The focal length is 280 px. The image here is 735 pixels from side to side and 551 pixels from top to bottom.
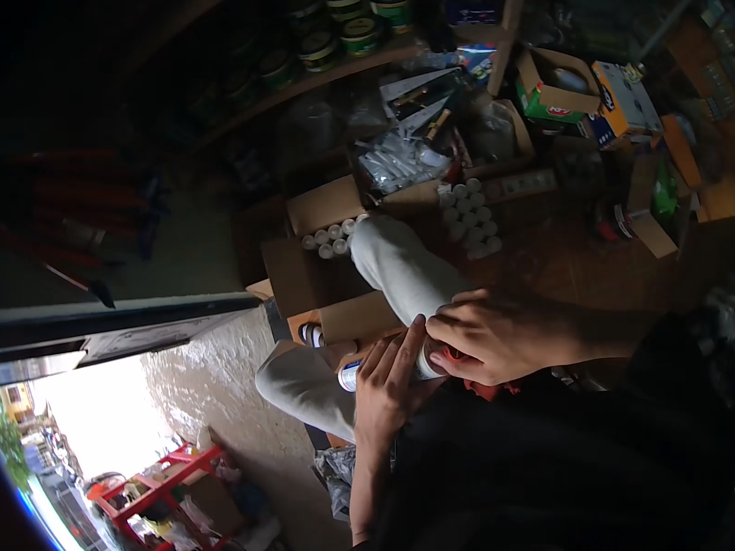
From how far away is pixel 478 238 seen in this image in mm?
815

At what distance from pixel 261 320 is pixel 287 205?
58.3 centimetres

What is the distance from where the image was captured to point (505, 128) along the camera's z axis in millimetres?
810

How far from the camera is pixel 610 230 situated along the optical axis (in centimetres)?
75.3

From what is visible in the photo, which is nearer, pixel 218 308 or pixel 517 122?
pixel 517 122

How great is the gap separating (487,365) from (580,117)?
99.9 cm

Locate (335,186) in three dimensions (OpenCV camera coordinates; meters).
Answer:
(-0.106, -0.280, 0.861)

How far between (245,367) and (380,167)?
3.539 ft

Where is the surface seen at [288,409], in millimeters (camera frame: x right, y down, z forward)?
(-185, 302, 573)

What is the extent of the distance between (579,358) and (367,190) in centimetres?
76.5

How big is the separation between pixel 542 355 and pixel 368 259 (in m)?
0.434

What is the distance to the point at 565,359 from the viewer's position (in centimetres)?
19.0

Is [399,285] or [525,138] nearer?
[399,285]

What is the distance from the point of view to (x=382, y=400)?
0.268 m

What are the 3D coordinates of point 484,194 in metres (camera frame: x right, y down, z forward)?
(0.386, -0.274, 0.855)

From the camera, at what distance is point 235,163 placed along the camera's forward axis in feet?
2.560

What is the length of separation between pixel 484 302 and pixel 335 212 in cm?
71.5

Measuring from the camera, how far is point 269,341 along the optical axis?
3.966ft

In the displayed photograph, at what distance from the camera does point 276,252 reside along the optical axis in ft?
2.711

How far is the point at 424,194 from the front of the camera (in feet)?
2.761
